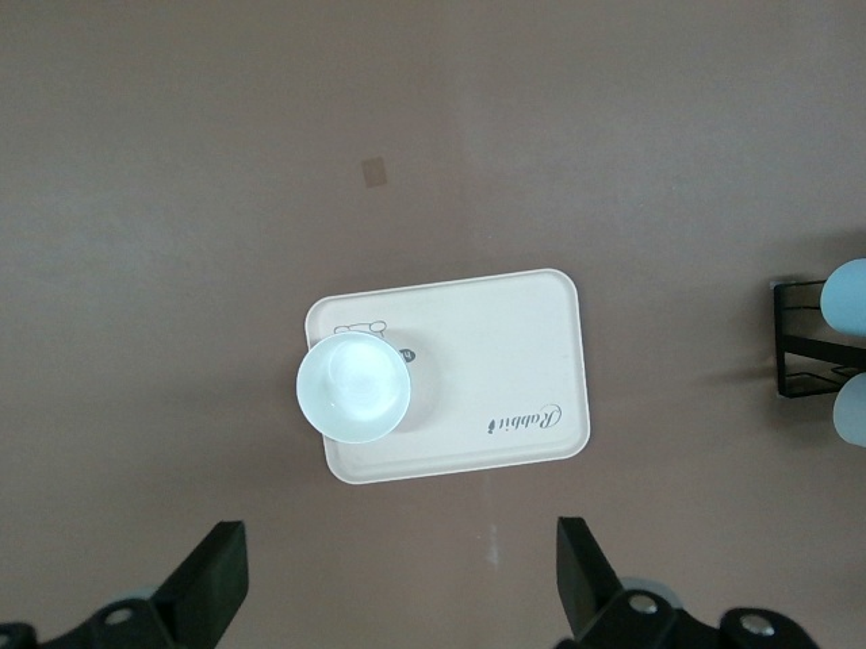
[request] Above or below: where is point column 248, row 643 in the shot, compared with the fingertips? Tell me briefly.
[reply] In the shot, point column 248, row 643 is below the fingertips.
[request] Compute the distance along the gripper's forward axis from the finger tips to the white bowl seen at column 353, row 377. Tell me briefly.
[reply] 0.418 m.
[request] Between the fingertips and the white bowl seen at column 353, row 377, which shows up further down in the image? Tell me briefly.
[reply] The fingertips are further down in the image.
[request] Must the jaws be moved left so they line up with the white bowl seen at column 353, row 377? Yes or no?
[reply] Yes.
